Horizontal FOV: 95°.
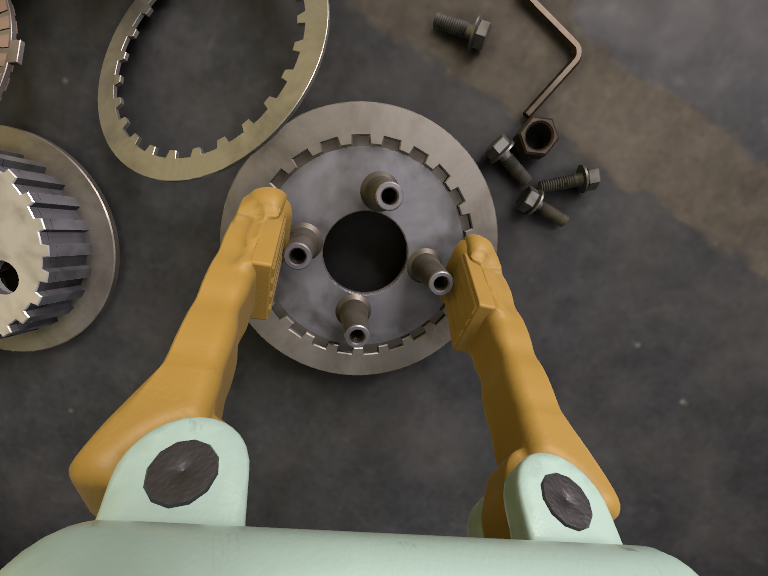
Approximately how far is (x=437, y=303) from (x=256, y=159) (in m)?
0.09

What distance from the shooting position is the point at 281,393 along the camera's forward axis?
0.18 m

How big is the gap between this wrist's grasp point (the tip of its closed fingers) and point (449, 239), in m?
0.04

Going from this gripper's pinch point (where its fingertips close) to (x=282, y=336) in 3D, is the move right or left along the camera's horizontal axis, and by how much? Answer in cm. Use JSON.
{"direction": "left", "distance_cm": 3.9}

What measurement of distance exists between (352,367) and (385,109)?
0.11 meters

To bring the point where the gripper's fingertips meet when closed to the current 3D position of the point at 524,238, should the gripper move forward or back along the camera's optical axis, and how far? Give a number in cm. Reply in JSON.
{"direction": "forward", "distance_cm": 3.3}

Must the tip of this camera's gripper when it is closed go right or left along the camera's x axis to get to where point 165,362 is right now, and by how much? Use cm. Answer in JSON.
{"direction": "left", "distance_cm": 3.6}

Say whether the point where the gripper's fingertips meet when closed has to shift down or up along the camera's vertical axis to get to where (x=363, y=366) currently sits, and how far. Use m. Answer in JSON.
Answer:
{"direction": "down", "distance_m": 0.051}

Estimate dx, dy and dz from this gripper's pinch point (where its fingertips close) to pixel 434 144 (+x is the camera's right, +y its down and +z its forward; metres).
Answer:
(0.024, -0.040, -0.001)

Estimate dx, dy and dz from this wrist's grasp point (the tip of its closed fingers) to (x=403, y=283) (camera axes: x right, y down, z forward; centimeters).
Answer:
(1.3, 1.3, 1.8)

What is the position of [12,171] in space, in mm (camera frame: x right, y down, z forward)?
(-156, -49, 147)

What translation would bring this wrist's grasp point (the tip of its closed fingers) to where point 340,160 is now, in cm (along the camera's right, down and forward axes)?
(-1.2, -3.3, -0.1)

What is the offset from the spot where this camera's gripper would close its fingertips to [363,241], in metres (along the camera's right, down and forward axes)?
(-0.005, -0.007, 0.036)

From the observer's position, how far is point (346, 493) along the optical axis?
19.1 centimetres

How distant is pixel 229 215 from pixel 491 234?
106mm

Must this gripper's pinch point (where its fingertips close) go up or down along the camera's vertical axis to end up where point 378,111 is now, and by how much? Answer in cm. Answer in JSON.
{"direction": "up", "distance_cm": 4.9}

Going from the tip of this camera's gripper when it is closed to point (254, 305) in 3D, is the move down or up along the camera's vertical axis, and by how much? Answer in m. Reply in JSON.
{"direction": "down", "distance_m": 0.020}

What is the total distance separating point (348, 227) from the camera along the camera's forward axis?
0.558 ft

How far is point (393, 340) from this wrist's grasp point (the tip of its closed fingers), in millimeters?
49

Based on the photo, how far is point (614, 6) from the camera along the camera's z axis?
15.2 cm
